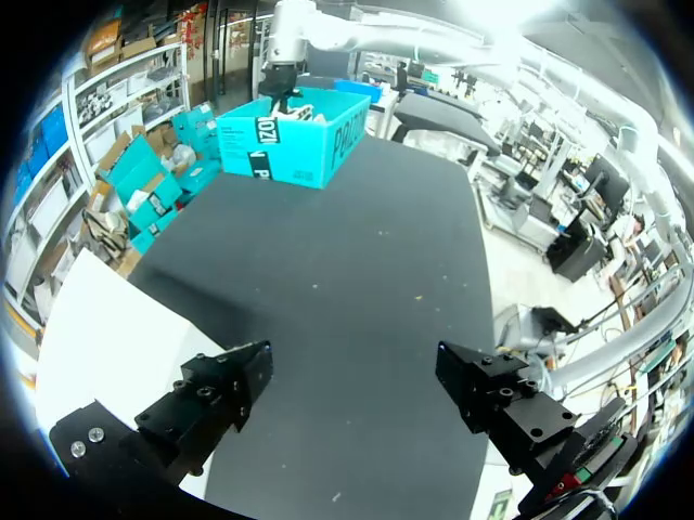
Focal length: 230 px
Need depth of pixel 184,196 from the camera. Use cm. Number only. 126.1
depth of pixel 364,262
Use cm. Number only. 38.6
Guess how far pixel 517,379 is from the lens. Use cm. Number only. 6.0
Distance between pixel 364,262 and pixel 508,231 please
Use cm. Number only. 186.7
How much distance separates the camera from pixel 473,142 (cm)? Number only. 107.6
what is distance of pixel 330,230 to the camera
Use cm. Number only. 42.0
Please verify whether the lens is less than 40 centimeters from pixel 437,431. yes
